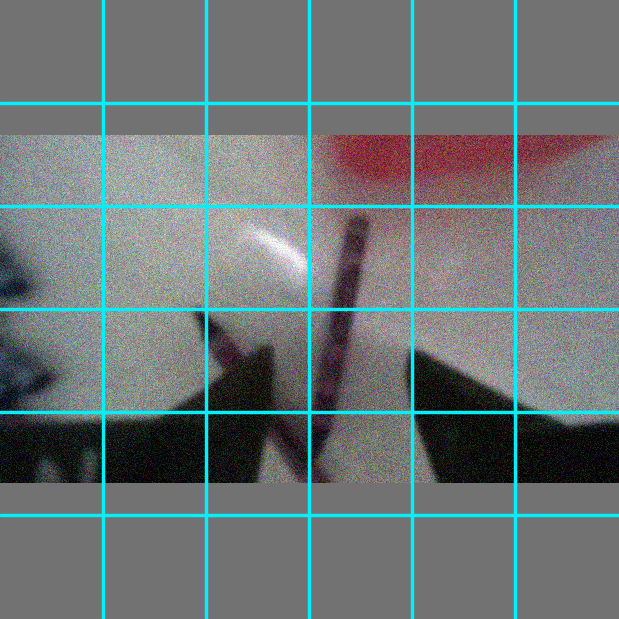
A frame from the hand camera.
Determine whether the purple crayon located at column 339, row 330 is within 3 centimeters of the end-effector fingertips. Yes
